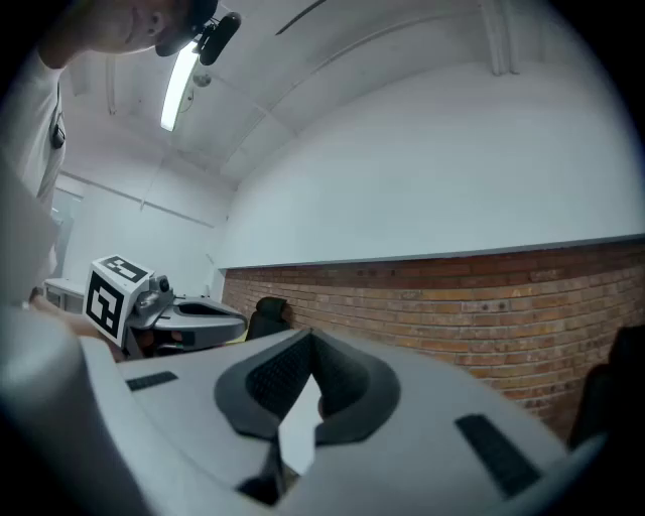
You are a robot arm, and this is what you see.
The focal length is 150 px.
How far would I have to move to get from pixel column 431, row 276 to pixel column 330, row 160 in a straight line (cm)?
Approx. 103.4 cm
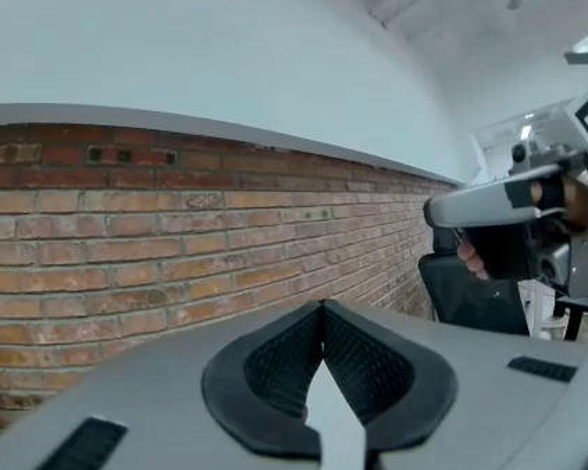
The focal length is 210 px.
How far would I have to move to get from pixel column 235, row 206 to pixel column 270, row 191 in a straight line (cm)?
Approx. 12.8 cm
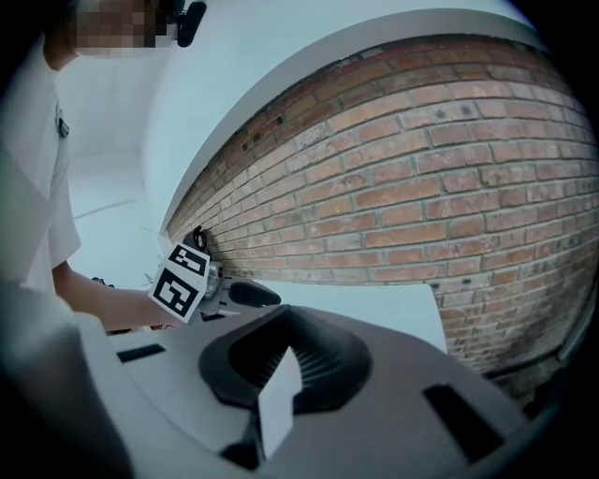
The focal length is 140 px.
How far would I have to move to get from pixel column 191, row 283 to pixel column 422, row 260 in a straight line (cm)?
Approx. 50.7 cm
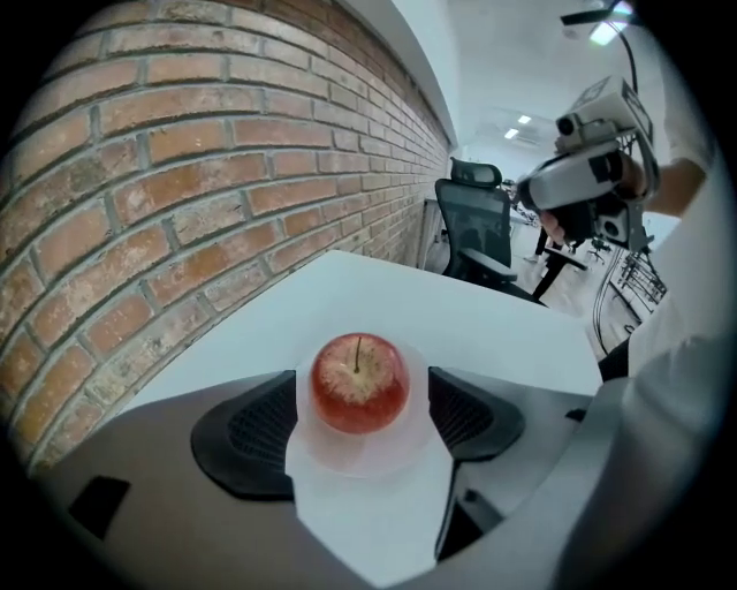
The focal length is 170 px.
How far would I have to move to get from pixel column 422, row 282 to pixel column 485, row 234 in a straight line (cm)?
Approx. 80.4 cm
